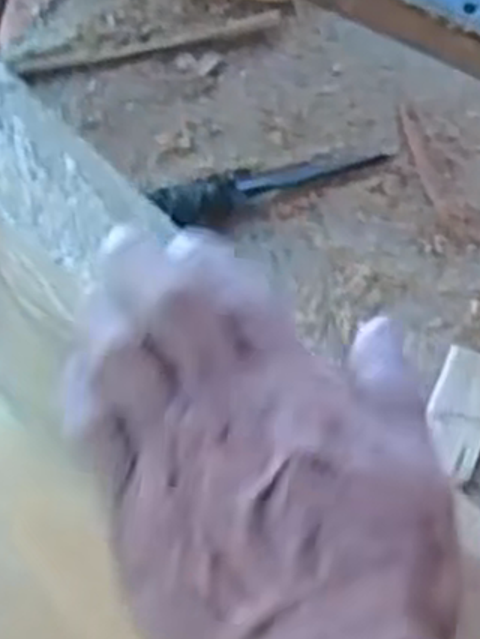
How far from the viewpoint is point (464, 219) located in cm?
123.9

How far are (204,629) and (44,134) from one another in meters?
0.185

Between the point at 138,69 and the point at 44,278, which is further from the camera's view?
the point at 138,69

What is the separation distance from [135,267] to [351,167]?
926 mm

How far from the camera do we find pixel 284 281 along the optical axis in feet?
4.009

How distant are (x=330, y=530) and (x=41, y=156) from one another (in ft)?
0.571

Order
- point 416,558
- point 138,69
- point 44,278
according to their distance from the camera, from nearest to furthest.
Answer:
1. point 416,558
2. point 44,278
3. point 138,69

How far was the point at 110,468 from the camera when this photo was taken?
339 millimetres

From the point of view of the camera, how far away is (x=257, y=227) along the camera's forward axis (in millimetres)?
1234

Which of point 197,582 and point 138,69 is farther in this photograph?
point 138,69

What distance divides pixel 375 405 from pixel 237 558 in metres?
0.065

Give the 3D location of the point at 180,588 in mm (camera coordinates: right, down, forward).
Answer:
(-15, 71, 324)

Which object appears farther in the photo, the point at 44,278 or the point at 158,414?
the point at 44,278

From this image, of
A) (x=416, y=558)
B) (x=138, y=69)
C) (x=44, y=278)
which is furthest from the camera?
(x=138, y=69)

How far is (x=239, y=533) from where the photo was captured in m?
0.320

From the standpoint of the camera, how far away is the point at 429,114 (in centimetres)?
129.0

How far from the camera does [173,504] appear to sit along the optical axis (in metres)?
0.330

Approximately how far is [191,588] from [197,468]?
31 millimetres

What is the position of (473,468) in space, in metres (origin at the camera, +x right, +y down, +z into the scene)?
(0.226, 0.144, 1.138)

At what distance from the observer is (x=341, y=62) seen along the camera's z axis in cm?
130.3

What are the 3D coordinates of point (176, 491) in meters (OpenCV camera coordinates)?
(-0.017, 0.047, 0.331)

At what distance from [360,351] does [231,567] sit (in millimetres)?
84

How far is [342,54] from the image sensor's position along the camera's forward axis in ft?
4.273
